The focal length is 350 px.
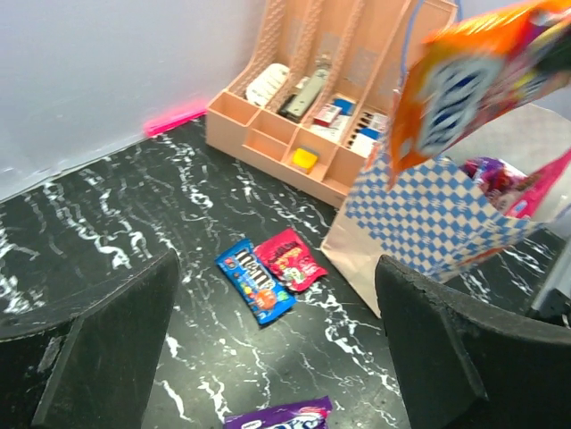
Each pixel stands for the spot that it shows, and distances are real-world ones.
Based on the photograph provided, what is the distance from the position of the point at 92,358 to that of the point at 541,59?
0.281 m

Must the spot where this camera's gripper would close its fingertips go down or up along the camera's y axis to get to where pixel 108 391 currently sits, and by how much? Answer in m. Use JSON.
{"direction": "down", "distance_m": 0.027}

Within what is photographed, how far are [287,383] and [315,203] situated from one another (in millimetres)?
322

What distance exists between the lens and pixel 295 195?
67.1 centimetres

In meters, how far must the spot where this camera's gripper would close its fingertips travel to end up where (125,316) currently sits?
0.066

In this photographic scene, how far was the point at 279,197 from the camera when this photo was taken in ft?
2.163

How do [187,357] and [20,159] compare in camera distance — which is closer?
[187,357]

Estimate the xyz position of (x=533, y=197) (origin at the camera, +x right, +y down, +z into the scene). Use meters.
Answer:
(0.304, -0.024, 0.412)

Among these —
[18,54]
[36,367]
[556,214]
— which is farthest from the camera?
[18,54]

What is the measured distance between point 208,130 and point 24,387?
64.8 cm

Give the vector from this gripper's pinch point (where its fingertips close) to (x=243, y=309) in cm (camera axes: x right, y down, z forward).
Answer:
(-5.2, 12.1, 38.0)

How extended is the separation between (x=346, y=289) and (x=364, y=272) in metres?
0.049

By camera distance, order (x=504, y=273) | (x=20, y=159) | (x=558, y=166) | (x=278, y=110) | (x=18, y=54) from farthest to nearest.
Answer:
(x=278, y=110), (x=504, y=273), (x=20, y=159), (x=18, y=54), (x=558, y=166)

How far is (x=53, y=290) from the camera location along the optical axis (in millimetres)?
493

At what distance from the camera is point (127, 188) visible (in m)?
0.611

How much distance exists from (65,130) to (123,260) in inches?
9.52

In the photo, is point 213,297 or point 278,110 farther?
point 278,110

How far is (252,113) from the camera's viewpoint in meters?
0.670

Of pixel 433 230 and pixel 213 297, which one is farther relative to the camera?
pixel 213 297

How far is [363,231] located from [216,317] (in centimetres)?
25.3

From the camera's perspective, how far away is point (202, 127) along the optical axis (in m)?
0.725

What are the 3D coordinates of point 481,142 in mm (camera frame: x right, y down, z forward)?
(345, -126, 590)

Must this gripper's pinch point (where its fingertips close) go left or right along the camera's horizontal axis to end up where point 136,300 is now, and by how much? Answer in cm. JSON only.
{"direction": "left", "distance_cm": 4.2}

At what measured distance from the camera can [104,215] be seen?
57.4 centimetres

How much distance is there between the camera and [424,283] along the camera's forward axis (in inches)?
4.13

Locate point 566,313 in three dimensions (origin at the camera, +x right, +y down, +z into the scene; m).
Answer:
(0.476, 0.159, 0.572)

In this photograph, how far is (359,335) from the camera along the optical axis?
0.540 m
